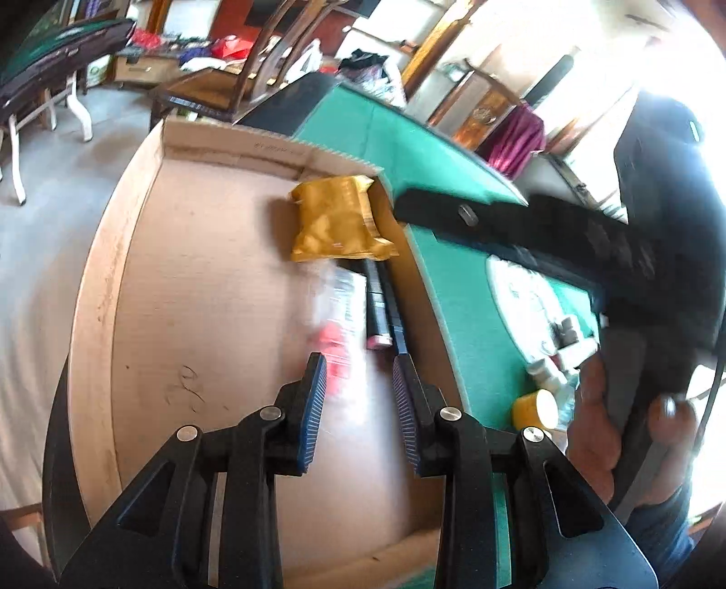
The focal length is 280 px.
What's the straight distance from the surface at (316, 456) over to the open cardboard box seen at (136, 218)? I need it in mm. Tell me briefly.
Roughly 194 mm.

What distance separates the yellow-lidded jar seen at (536, 410) from the camera? I need it in mm. Tell me briefly.
About 215 mm.

What's the z-distance of the gold foil packet seen at (336, 222) from the camera? I need it in mm. Tell me briefly.
Depth: 201 mm.

Which one's nearer, the open cardboard box seen at (136, 218) or the surface at (286, 93)? Tell me briefly.
The open cardboard box seen at (136, 218) is closest.

